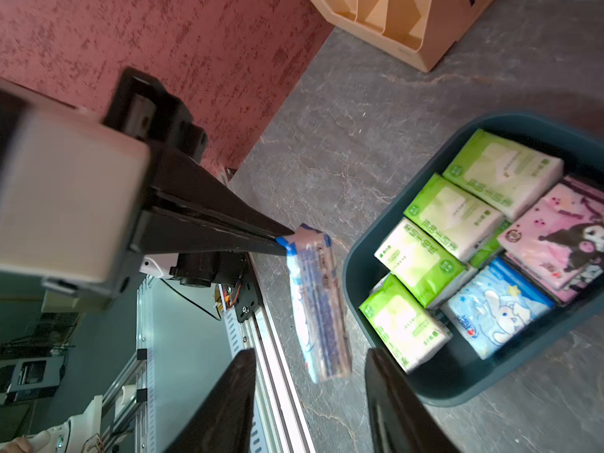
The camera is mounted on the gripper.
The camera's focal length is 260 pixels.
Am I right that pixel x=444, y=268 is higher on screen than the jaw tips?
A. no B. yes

B

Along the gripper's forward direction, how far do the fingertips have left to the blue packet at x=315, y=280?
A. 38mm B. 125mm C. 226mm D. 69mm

A

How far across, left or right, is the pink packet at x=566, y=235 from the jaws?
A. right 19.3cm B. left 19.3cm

A

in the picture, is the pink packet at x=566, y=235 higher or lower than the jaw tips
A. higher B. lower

A

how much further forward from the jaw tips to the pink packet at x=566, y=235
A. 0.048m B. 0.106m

B

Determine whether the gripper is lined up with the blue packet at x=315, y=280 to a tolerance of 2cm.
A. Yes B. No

A

